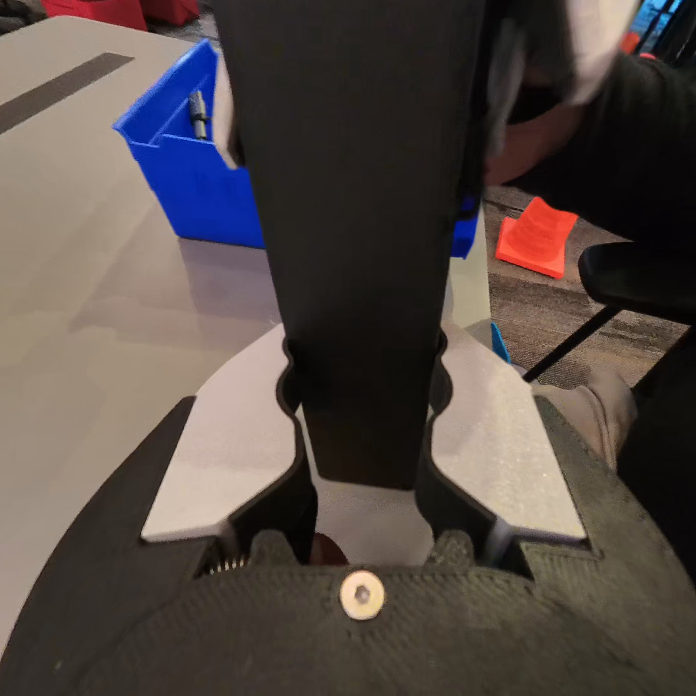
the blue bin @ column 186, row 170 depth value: 28.6 centimetres
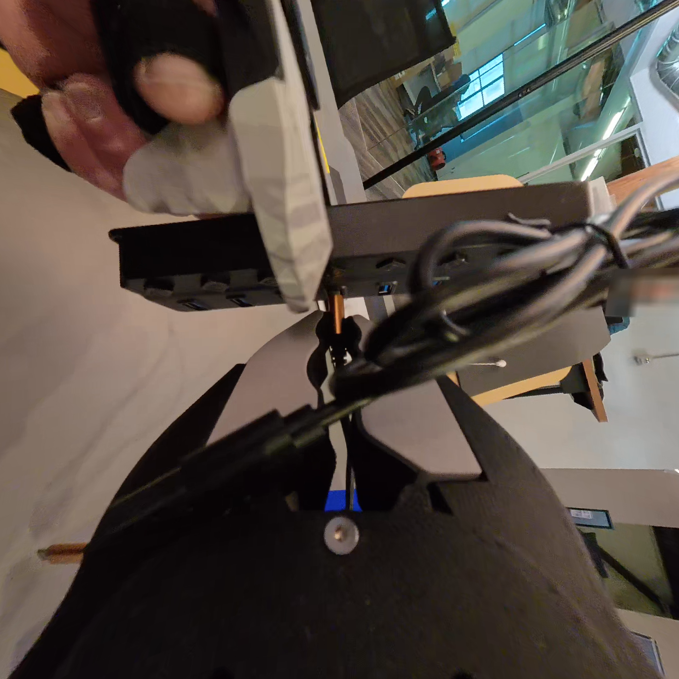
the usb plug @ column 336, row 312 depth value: 12.1 centimetres
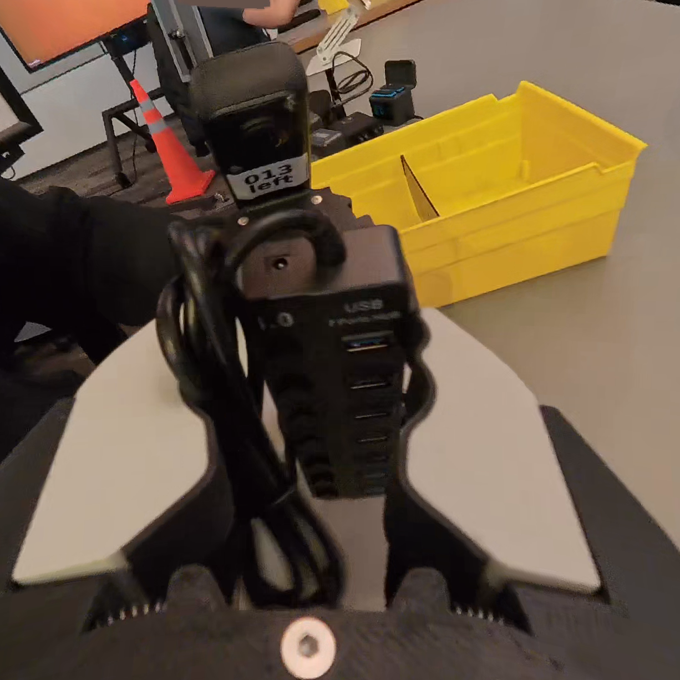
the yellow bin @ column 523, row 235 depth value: 38.7 centimetres
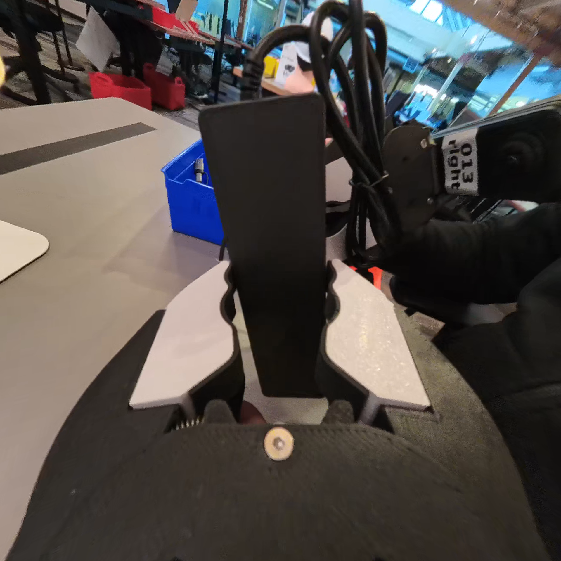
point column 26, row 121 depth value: 47.2 centimetres
